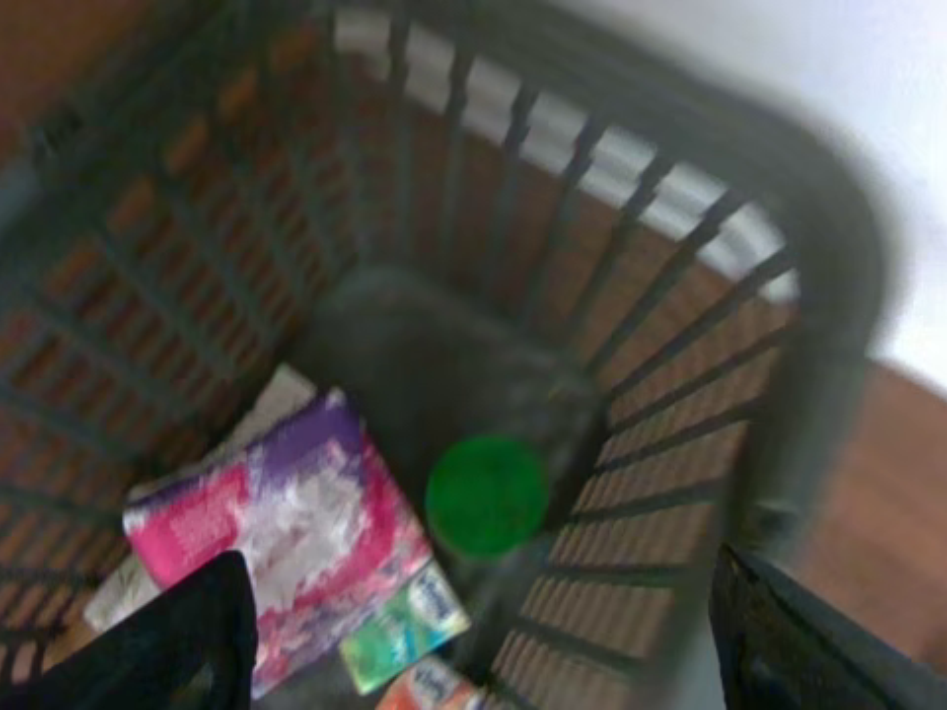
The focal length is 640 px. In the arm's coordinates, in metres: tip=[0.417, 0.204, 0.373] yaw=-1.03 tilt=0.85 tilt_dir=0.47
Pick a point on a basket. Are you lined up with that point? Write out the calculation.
Basket: at (413, 196)
Where the gripper would land, going straight down: (435, 612)
Offset right in the picture ≈ -0.026 m
Offset up in the picture ≈ 0.244 m
Picture right, in the arm's axes = (cos(yaw), sin(yaw)) = (cos(-1.03), sin(-1.03)) = (0.515, -0.857)
Picture up, in the arm's axes = (-sin(yaw), cos(yaw)) = (0.857, 0.515)
Move = offset right × picture right + offset up × picture up = -0.026 × (0.515, -0.857) + 0.244 × (0.857, 0.515) = (0.196, 0.148) m
Goal = tip + move = (0.417, 0.204) + (0.196, 0.148) = (0.613, 0.352) m
Length of the move = √(0.196² + 0.148²) = 0.246 m
Lined up (within 0.02 m)? 0.246 ≥ 0.02, so no
